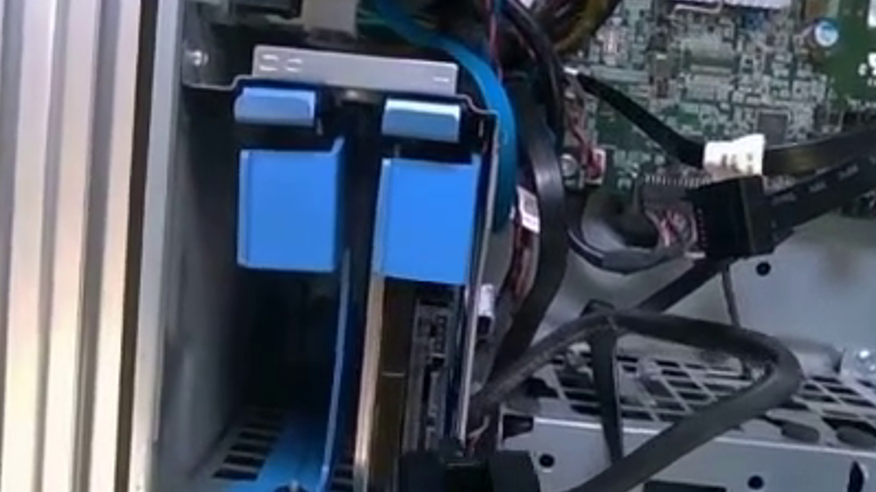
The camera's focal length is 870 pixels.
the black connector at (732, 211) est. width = 0.5 in
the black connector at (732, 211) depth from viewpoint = 5.9 in
